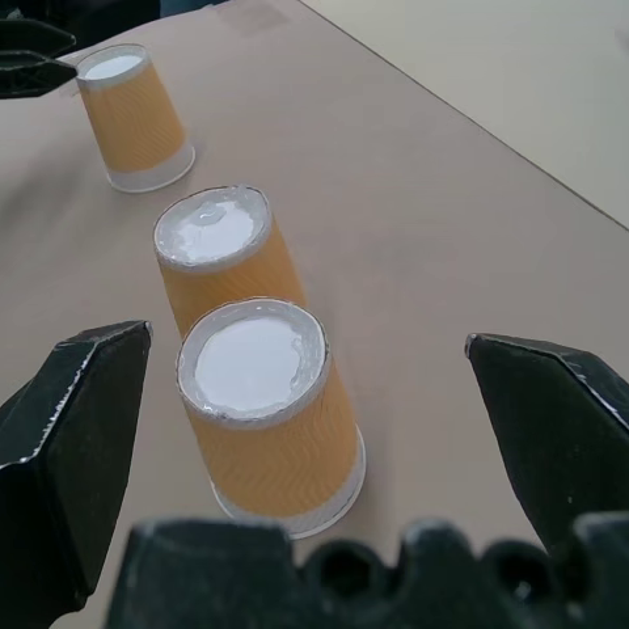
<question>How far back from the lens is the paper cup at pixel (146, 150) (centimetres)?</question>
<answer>37.0 centimetres</answer>
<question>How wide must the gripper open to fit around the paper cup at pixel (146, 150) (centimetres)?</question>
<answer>5.7 centimetres</answer>
